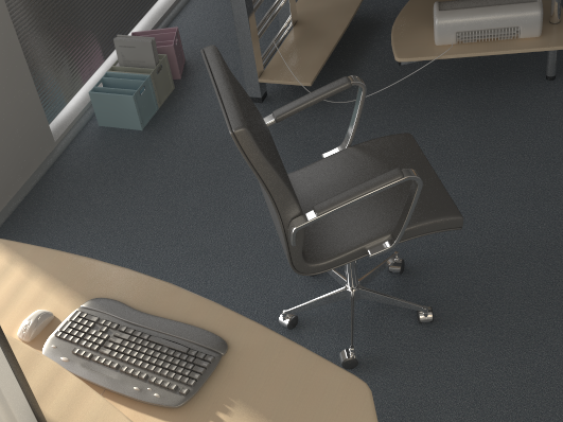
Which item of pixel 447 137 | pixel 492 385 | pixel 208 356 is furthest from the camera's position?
pixel 447 137

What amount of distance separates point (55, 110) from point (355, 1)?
1.61 m

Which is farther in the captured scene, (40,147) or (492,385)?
(40,147)

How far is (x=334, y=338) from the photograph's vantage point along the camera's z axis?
3.33 metres

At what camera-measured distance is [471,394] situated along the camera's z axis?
3.07 metres

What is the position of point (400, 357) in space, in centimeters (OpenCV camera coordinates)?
(40, 50, 322)

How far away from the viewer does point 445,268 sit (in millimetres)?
3528

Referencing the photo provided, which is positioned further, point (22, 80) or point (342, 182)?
point (22, 80)

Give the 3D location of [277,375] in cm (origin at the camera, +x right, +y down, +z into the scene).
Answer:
(-1, 40, 227)

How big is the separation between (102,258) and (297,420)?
1.87 m

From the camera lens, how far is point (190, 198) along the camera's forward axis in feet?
13.3

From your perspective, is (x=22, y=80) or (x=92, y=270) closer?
(x=92, y=270)

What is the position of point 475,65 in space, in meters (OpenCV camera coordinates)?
(0.90, -0.68, 4.55)

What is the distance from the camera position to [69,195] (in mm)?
4201

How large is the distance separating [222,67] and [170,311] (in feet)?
2.52

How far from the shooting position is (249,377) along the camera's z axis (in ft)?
7.47

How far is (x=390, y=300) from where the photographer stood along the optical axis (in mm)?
3315

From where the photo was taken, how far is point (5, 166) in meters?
4.13

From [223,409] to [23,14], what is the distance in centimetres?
265

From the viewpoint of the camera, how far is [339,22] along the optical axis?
476cm

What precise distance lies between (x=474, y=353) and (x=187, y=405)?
1301 millimetres

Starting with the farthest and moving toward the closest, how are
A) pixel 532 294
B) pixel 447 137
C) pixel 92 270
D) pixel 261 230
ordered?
pixel 447 137, pixel 261 230, pixel 532 294, pixel 92 270

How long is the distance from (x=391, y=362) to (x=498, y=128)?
138 centimetres
